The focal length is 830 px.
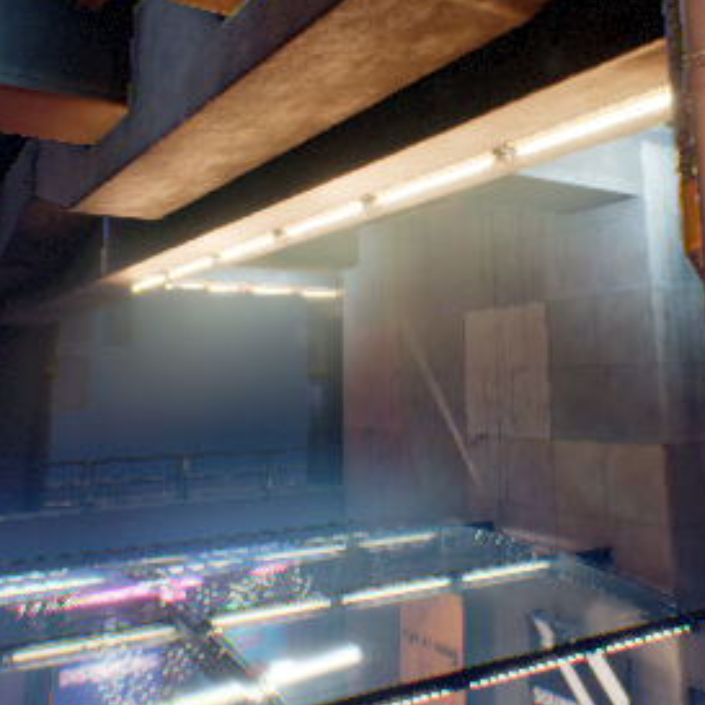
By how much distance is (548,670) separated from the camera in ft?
57.1

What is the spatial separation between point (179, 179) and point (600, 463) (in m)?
10.5

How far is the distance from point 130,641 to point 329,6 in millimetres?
9406

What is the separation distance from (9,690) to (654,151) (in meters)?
19.1

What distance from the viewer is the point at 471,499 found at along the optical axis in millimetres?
20884

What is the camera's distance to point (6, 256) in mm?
19250

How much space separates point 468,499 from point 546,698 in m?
4.85

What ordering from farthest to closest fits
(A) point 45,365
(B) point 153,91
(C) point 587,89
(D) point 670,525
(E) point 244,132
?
1. (A) point 45,365
2. (D) point 670,525
3. (B) point 153,91
4. (E) point 244,132
5. (C) point 587,89

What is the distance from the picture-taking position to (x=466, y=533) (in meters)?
18.6

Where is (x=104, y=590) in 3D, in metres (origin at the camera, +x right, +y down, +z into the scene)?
(-4.33, 4.04, 15.97)

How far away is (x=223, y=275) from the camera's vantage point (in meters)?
29.3

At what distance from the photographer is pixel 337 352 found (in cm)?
3687

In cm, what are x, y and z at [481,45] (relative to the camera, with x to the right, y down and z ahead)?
(112, -266, 673)

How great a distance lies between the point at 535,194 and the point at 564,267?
8.58 ft

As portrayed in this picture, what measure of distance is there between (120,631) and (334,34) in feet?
29.2

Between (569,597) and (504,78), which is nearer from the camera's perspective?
(504,78)

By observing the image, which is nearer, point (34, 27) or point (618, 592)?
point (34, 27)

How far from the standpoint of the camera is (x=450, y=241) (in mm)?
21616

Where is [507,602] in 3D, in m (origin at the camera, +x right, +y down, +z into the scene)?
(3.60, 5.50, 19.76)

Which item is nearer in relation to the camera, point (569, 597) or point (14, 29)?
point (14, 29)

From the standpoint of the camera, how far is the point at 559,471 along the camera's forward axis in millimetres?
18265

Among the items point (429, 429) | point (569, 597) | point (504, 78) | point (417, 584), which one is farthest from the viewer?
point (429, 429)

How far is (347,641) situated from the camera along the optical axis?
2590 cm
